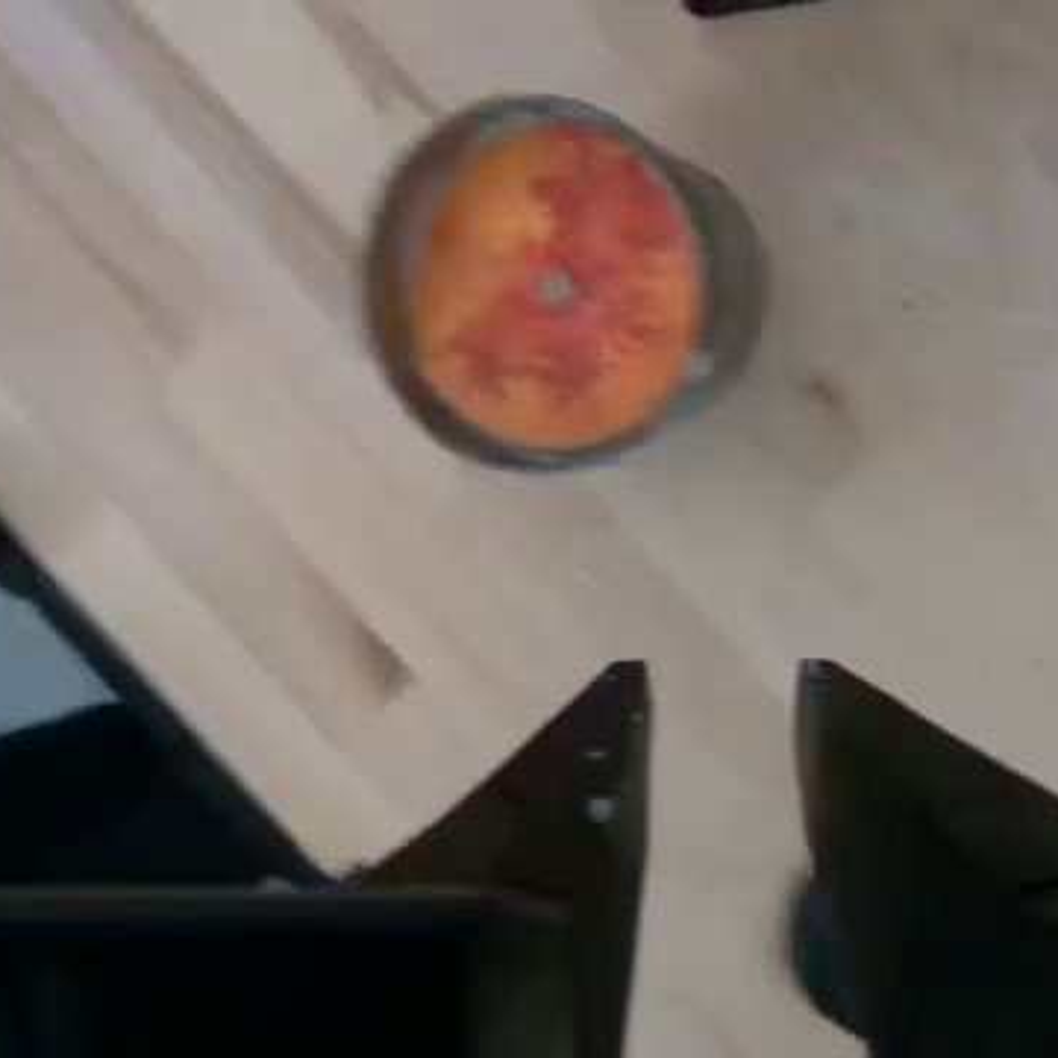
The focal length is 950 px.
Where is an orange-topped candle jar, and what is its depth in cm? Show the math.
Position in the image: (565, 321)
Edge pixels: (458, 449), (647, 141)
Span in pixels = sqrt((647 - 458)^2 + (449 - 141)^2) = 361 px
True span: about 7.7 cm
Depth = focal length * true span / span in pixels = 950 * 7.7 / 361 = 20.3 cm
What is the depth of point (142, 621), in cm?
35.9
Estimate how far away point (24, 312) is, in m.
0.335
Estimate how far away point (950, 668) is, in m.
0.281
